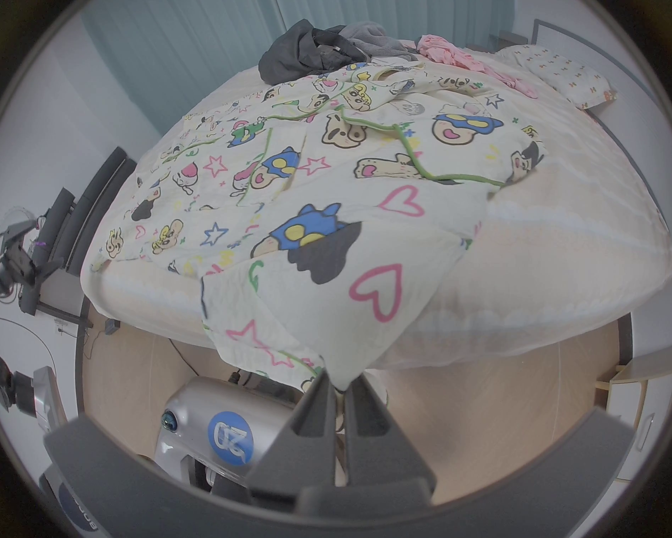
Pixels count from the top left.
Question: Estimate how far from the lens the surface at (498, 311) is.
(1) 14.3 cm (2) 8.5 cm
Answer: 2

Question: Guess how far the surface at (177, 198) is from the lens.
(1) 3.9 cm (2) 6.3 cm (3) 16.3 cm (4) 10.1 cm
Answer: 3

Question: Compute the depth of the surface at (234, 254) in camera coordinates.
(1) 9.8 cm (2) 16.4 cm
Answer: 1

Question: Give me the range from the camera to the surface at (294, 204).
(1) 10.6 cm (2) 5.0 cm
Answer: 1

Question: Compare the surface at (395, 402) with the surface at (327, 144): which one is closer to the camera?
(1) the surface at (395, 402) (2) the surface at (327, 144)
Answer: 2

